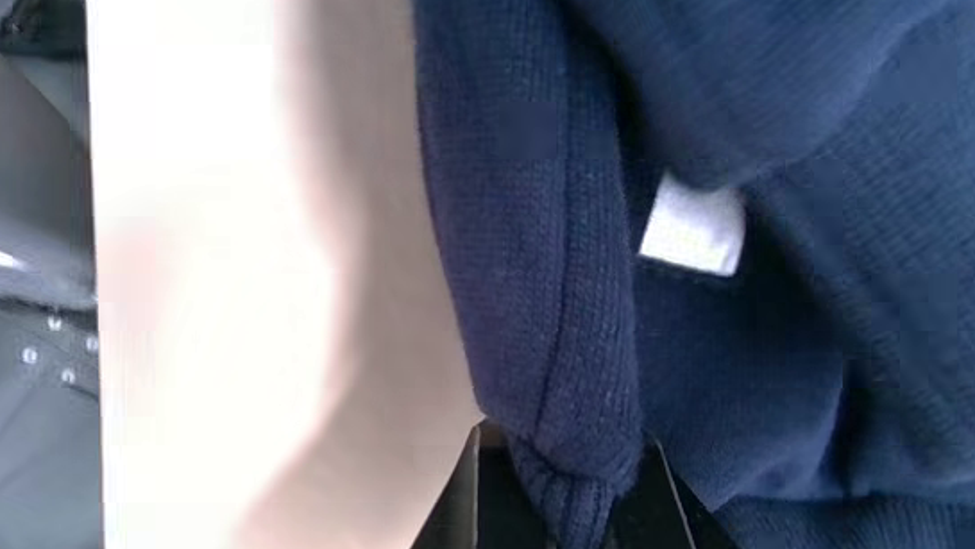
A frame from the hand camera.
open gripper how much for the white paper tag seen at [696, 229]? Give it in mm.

11 millimetres

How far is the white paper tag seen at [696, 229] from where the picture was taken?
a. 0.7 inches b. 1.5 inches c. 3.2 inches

c.

